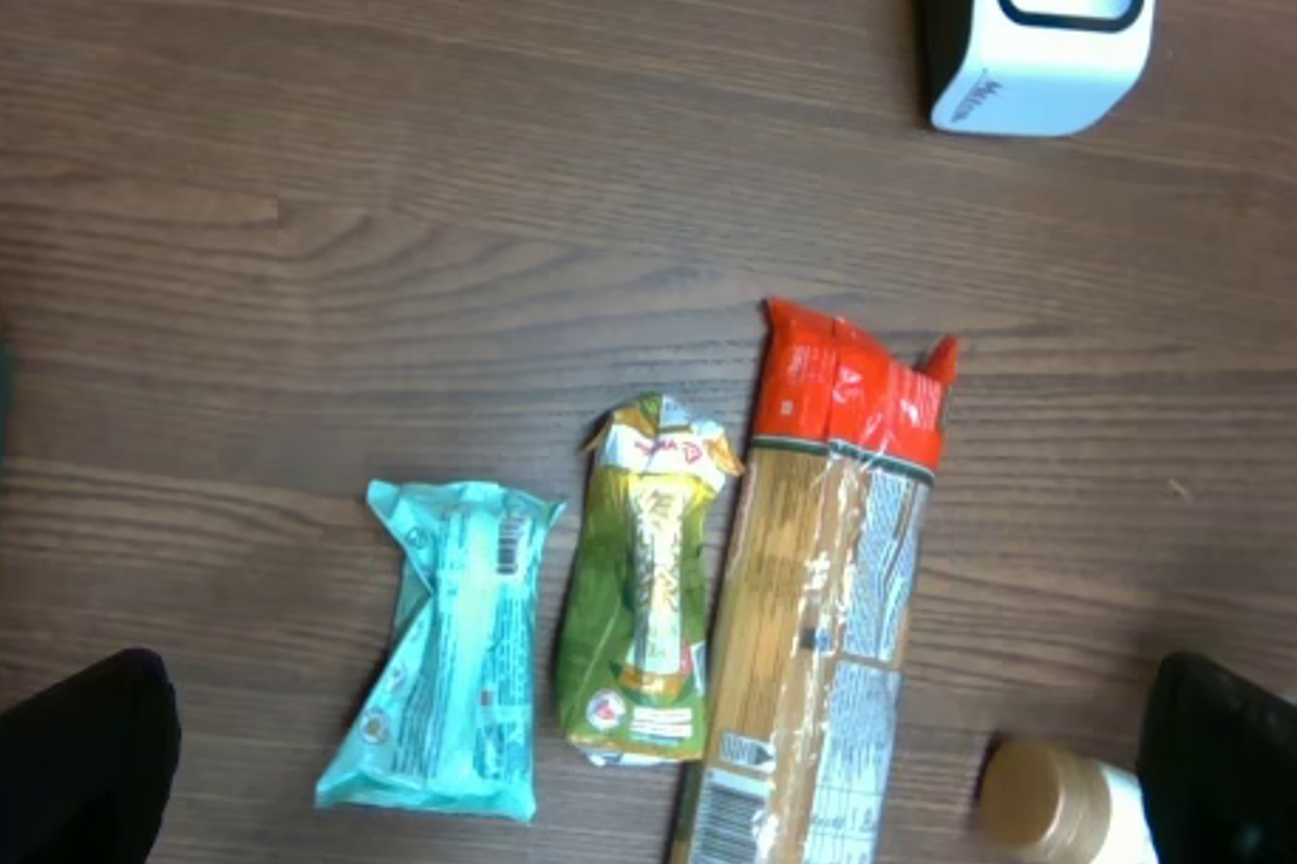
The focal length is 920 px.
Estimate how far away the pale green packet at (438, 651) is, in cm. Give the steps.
Real size ~ 12.1 cm
Edge pixels: (424, 810), (454, 485)
Size in the image = sqrt((454 - 424)**2 + (810 - 485)**2) = 326 px
Distance from the camera = focal length * real size / size in the image = 920 * 12.1 / 326 = 34.1 cm
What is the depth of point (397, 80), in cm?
42.1
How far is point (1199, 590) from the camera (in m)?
0.441
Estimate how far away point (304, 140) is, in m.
0.408
